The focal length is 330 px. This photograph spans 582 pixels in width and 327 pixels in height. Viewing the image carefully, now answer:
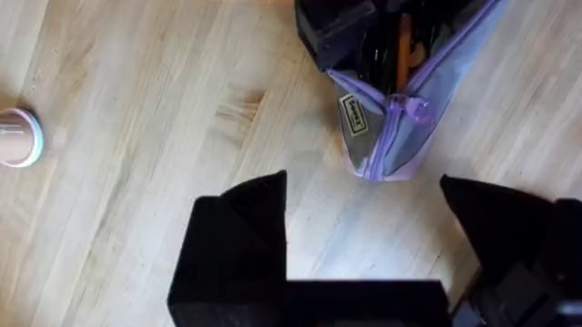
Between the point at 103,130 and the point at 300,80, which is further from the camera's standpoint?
the point at 103,130

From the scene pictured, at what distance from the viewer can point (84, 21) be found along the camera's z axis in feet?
1.40

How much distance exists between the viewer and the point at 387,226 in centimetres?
36.2

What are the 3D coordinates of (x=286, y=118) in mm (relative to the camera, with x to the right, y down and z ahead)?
(-2, -55, 376)

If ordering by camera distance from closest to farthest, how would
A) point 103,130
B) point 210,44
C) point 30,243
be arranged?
1. point 210,44
2. point 103,130
3. point 30,243

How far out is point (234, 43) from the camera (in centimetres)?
38.3

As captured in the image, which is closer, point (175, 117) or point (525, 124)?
point (525, 124)

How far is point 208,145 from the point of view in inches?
15.77

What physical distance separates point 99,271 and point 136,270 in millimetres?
58

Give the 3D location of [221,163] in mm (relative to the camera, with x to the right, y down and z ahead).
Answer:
(-80, -5, 398)

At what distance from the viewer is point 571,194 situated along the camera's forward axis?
0.32m

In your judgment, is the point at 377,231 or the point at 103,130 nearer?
the point at 377,231

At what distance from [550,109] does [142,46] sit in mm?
452

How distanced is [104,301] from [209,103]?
1.004ft

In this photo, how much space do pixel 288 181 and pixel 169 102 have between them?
0.582ft

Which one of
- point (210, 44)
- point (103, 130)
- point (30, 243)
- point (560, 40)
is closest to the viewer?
point (560, 40)

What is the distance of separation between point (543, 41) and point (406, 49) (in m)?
0.14

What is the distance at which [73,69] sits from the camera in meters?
0.43

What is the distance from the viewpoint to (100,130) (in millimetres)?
433

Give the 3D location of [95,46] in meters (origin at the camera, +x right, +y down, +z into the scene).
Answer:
(-0.248, -0.154, 0.425)

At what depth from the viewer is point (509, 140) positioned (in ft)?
1.08

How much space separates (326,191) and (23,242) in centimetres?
44.3

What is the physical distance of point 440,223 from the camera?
350 mm
